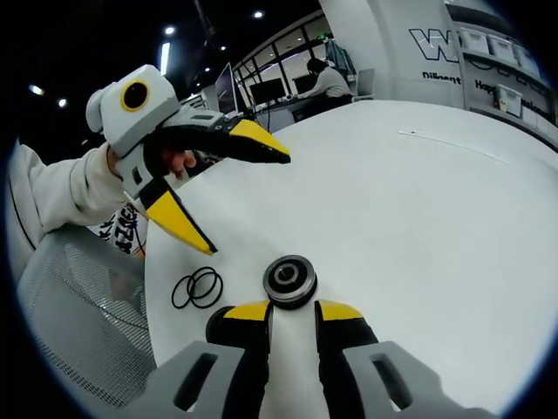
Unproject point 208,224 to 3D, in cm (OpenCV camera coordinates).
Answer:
(-12.3, 1.6, 27.2)

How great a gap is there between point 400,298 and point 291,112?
2158mm

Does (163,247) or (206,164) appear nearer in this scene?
(163,247)

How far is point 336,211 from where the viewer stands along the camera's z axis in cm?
20.6

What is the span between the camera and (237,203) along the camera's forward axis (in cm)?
29.5

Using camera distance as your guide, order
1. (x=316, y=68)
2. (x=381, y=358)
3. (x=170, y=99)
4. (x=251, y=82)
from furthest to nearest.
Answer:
1. (x=251, y=82)
2. (x=316, y=68)
3. (x=170, y=99)
4. (x=381, y=358)

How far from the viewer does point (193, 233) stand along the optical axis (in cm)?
9.5

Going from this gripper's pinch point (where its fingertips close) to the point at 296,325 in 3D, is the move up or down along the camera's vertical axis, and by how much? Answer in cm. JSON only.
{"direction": "down", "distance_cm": 2.0}

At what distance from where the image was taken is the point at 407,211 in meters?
0.168

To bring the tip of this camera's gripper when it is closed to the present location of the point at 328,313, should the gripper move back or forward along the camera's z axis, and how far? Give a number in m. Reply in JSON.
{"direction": "back", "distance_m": 0.041}

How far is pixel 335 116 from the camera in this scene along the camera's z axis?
0.628 metres

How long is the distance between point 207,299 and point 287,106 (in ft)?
6.987

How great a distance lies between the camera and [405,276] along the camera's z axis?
0.118m

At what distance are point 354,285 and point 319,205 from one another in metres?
0.115

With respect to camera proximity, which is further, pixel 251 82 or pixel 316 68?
pixel 251 82

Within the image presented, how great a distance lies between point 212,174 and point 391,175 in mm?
447

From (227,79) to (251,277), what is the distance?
2.697 feet

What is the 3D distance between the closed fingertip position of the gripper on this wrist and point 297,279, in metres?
0.015

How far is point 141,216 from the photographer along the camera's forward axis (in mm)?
589

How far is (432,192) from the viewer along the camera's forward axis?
6.87 inches

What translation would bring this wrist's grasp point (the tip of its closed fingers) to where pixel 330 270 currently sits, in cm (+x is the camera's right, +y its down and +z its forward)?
(3.3, -1.5, 2.4)

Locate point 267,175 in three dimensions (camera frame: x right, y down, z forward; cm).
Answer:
(-3.7, -7.4, 34.5)

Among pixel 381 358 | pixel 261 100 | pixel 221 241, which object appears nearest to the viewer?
pixel 381 358

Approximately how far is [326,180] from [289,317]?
7.85 inches

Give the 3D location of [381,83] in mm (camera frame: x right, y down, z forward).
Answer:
(1137, -1582, 1592)

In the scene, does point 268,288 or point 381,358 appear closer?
point 381,358

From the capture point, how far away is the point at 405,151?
10.59 inches
